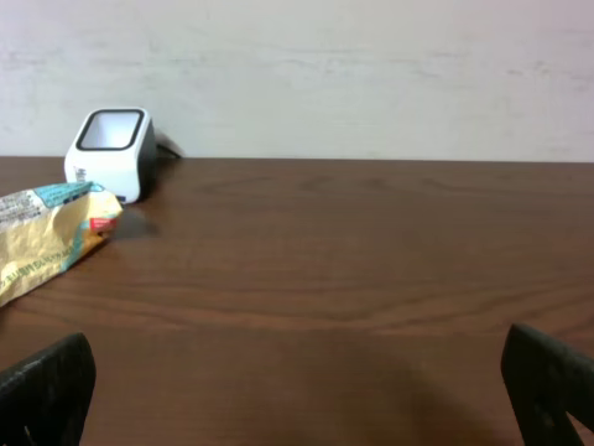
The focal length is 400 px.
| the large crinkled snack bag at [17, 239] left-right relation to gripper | left |
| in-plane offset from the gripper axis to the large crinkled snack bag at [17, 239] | left 23.9 cm / down 8.7 cm |
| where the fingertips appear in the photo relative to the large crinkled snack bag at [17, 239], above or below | below |
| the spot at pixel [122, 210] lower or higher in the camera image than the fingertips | higher |
